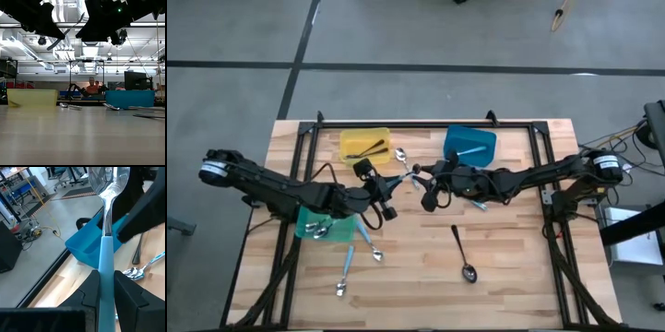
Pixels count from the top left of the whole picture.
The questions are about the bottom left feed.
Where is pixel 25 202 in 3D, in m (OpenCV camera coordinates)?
(-1.615, -1.325, 4.345)

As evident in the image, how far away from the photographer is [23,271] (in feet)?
7.04

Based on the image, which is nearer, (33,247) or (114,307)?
(114,307)

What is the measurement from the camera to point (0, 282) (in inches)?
84.84

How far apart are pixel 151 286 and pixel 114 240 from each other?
159mm

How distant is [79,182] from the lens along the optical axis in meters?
4.20

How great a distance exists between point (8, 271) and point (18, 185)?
8.498 feet

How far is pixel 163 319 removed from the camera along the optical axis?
0.04 metres

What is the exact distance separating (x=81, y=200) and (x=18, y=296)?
236.9cm

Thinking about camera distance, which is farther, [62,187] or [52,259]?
[62,187]

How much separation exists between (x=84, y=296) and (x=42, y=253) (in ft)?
7.59

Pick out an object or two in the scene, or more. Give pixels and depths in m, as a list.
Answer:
- blue-handled spoon [105,240]: 0.101 m

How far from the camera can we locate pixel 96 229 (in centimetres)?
52.1

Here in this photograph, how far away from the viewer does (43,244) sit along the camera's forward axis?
2512 millimetres

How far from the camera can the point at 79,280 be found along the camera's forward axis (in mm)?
409

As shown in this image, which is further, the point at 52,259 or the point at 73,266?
the point at 52,259

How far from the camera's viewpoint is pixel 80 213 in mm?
2851

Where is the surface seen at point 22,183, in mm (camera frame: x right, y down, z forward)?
(-1588, -1744, 4045)
